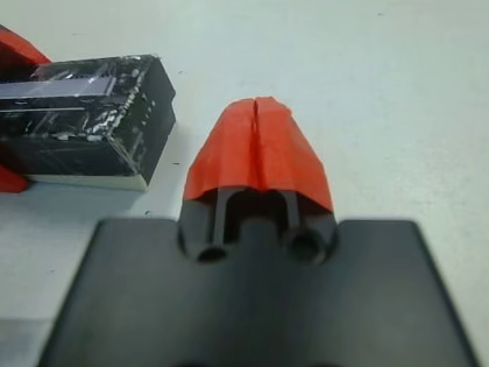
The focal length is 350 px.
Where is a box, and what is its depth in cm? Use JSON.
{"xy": [83, 121], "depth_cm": 12.5}
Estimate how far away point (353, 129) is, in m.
0.156
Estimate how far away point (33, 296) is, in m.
0.118
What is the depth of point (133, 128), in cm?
13.0
